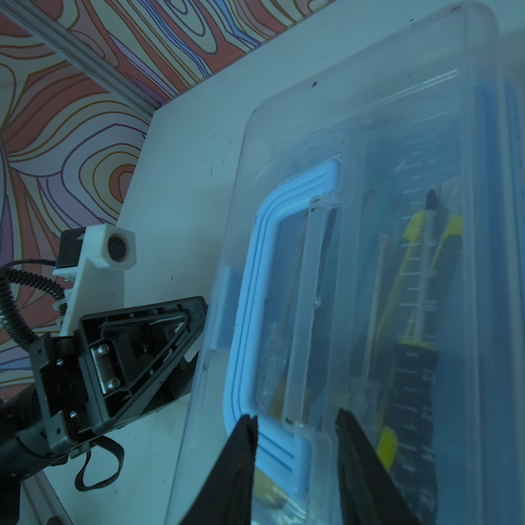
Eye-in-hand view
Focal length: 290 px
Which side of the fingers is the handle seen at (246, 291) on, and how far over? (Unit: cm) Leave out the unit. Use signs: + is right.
-2.1
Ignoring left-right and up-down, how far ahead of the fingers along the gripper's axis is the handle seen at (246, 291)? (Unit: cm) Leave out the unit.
6.6
